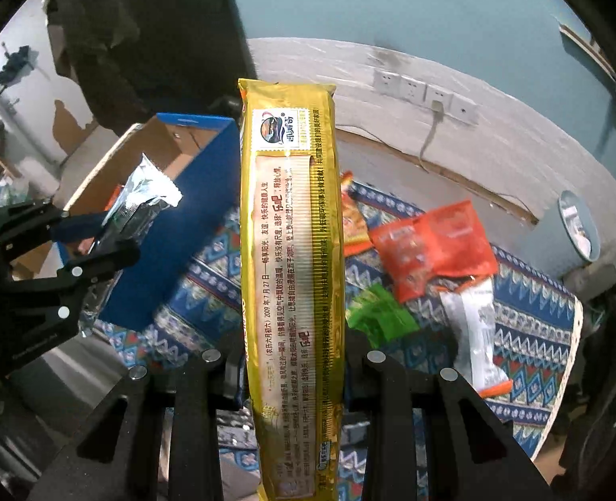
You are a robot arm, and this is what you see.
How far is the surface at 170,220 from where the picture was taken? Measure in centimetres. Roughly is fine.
The camera is 26 cm from the surface at 170,220.
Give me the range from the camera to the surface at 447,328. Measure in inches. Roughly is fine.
The depth is 10 in.
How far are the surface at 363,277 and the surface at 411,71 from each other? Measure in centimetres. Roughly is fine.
Approximately 66 cm.
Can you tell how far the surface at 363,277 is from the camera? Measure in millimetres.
Maybe 305 mm.
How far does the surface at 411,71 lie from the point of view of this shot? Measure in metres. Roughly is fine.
About 0.55 m from the camera.
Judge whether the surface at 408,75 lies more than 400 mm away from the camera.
Yes.
